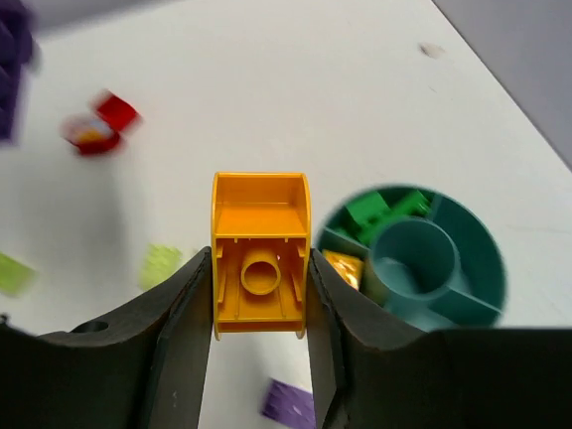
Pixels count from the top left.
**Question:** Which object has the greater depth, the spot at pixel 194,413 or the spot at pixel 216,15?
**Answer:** The spot at pixel 216,15, by depth.

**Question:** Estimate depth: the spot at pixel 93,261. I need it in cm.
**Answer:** Maybe 42.5 centimeters.

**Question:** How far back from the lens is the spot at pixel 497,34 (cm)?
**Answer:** The camera is 47.9 centimeters from the spot at pixel 497,34.

